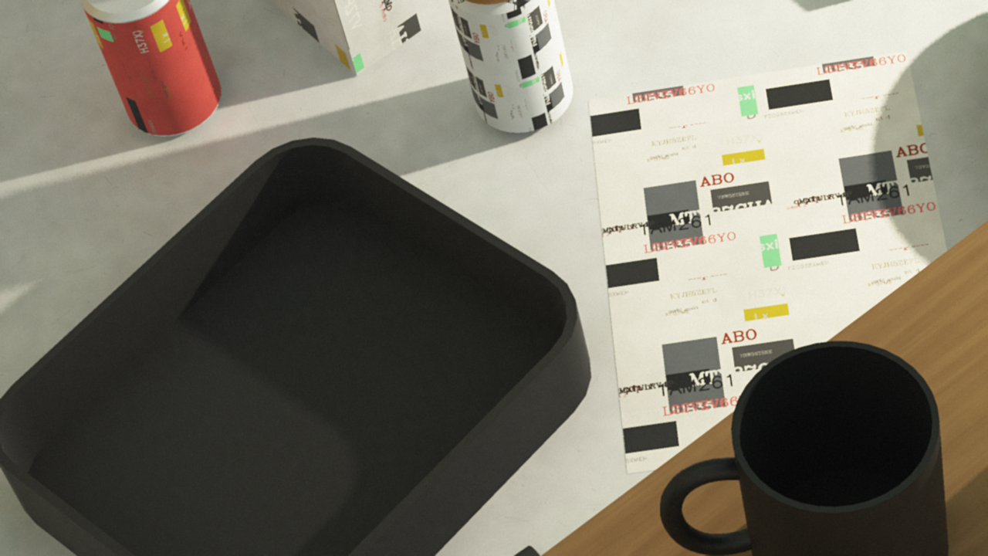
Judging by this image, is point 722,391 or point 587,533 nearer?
point 587,533

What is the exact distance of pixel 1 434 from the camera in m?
1.67

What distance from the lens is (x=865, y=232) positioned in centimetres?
172.1

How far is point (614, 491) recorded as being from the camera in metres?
1.64

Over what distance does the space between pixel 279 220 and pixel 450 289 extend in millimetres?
132

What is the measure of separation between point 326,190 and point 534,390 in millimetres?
248

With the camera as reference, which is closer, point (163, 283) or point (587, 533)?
point (587, 533)

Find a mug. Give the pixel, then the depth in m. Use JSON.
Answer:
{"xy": [827, 455], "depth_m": 1.269}

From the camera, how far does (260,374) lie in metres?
1.73

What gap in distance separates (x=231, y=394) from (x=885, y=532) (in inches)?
25.43

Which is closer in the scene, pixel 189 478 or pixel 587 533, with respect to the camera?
pixel 587 533

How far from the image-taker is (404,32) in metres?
1.88

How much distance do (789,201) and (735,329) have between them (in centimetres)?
10.3

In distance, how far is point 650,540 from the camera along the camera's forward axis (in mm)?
1278

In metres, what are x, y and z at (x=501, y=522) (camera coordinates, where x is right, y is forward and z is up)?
(0.004, 1.637, -0.144)

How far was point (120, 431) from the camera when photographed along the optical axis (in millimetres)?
1721

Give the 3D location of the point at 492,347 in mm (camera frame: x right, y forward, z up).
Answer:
(-1, 1712, -43)

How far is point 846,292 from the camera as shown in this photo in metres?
1.70
